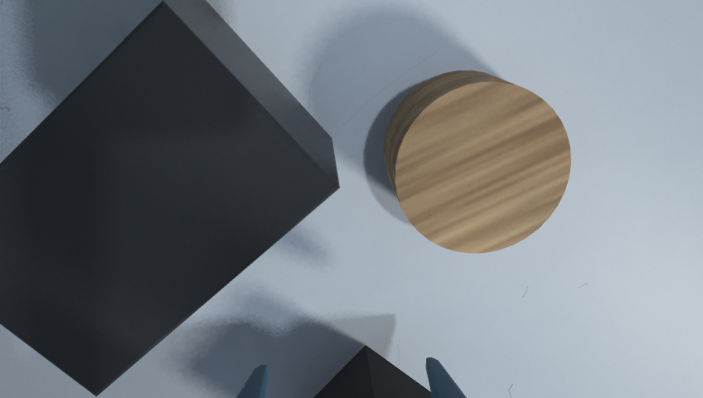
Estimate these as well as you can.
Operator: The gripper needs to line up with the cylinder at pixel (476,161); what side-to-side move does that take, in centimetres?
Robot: right 3.0 centimetres
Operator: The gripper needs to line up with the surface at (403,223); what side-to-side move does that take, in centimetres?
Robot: right 1.6 centimetres
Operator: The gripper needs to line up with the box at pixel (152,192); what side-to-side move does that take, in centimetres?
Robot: left 3.6 centimetres
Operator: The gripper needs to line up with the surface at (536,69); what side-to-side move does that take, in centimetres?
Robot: right 5.0 centimetres
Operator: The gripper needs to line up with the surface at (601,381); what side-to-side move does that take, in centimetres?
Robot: right 8.1 centimetres
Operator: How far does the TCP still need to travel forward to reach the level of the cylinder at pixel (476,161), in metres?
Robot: 0.006 metres
